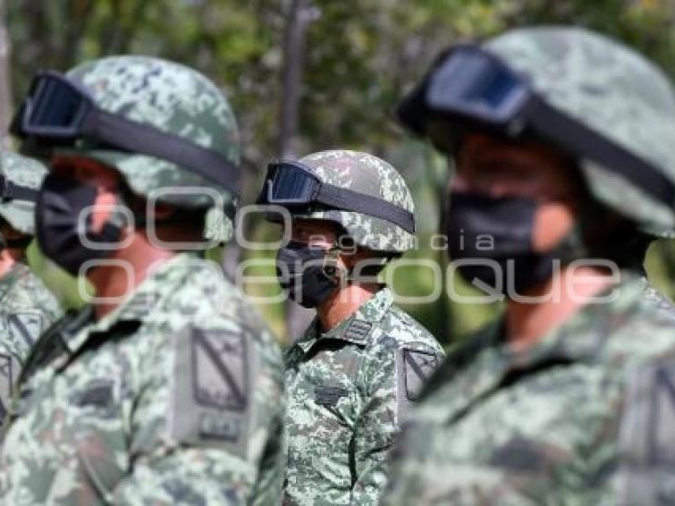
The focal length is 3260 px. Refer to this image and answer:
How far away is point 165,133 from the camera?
7.41 meters

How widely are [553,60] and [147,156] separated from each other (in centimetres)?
128

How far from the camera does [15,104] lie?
3924 centimetres

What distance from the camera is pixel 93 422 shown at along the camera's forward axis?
23.0ft

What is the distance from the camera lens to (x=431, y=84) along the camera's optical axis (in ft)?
21.8

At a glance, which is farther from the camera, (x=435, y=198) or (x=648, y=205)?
(x=435, y=198)

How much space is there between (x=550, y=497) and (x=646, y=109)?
2.75 ft

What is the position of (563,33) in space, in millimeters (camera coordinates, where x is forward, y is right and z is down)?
(6579, 457, -443)

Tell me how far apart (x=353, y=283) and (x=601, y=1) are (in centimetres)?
3005

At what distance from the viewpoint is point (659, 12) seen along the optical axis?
1678 inches

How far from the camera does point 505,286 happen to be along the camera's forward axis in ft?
21.9

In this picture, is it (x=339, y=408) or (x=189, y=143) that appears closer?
(x=189, y=143)

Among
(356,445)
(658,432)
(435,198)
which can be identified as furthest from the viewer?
(435,198)

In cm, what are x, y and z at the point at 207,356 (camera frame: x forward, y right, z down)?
(694, -28, 22)

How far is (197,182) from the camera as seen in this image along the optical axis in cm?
746

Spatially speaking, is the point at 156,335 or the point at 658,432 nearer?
the point at 658,432

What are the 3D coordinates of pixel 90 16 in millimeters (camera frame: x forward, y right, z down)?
(39838, -3020, -2894)

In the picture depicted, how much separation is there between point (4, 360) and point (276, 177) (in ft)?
9.99

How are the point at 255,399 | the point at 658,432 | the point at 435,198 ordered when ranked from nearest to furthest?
the point at 658,432 → the point at 255,399 → the point at 435,198

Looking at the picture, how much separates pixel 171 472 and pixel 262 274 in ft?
117

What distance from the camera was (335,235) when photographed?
39.0 ft

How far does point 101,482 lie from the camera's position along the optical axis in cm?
698

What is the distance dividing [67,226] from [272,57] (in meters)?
32.0
